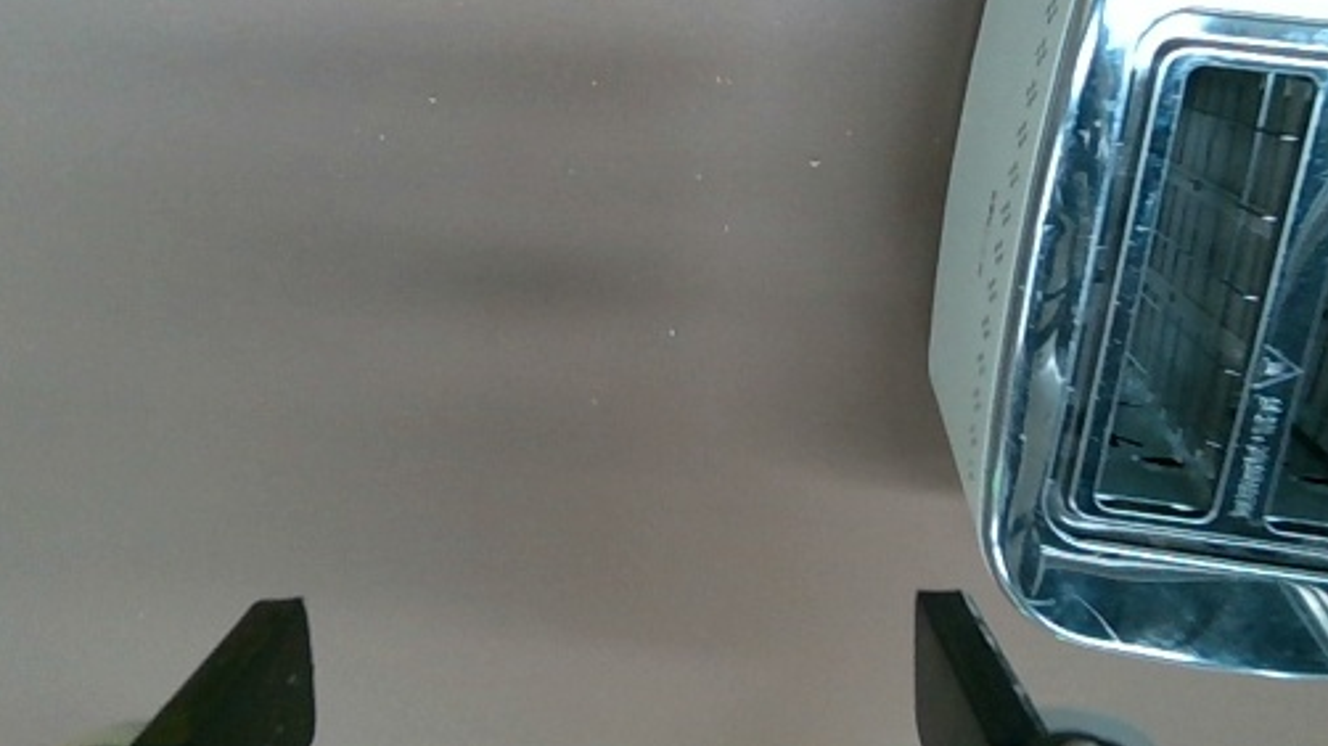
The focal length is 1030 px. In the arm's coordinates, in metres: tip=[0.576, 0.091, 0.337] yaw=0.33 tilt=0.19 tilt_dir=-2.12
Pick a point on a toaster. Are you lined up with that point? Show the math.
Toaster: pixel (1223, 353)
Spot straight below the gripper: (752, 200)
Offset right in the image ≈ 0.156 m
Offset up in the image ≈ -0.013 m
Image right, in the arm's axes = (cos(yaw), sin(yaw)) = (cos(0.33), sin(0.33)) = (0.946, 0.324)
Image up, in the arm's axes = (-sin(yaw), cos(yaw)) = (-0.324, 0.946)
Move = offset right × image right + offset up × image up = 0.156 × (0.946, 0.324) + (-0.013) × (-0.324, 0.946) = (0.152, 0.038) m
Goal = tip + move = (0.576, 0.091) + (0.152, 0.038) = (0.728, 0.129) m
Length of the move = √(0.152² + 0.038²) = 0.157 m
Lined up (within 0.02 m)? 0.157 ≥ 0.02, so no
